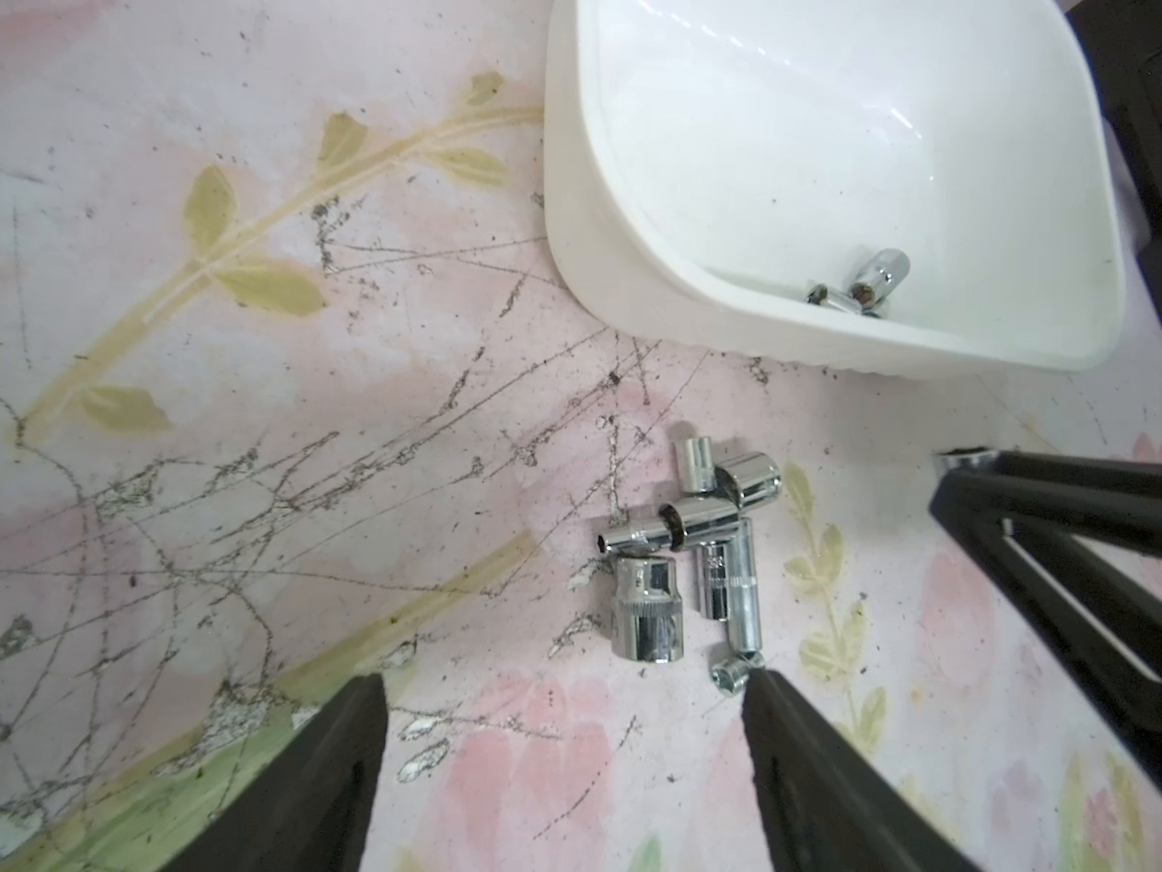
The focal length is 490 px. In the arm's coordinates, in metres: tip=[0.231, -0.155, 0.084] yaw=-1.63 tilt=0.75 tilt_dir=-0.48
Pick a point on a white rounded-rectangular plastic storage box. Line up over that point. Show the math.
White rounded-rectangular plastic storage box: at (770, 137)
Going straight down, the gripper lands at: (493, 638)
Error right in the image: about 0.120 m
Error up in the image: about 0.194 m
Image right, in the arm's axes = (cos(yaw), sin(yaw)) = (cos(-1.63), sin(-1.63)) = (-0.059, -0.998)
Image up, in the arm's axes = (-sin(yaw), cos(yaw)) = (0.998, -0.059)
Move = error right * image right + error up * image up = 0.120 * (-0.059, -0.998) + 0.194 * (0.998, -0.059) = (0.187, -0.131) m
Target = tip + move = (0.231, -0.155) + (0.187, -0.131) = (0.418, -0.286) m
Distance to move = sqrt(0.187^2 + (-0.131)^2) = 0.228 m
Lined up to begin with (within 0.02 m)? 0.228 >= 0.02, so no
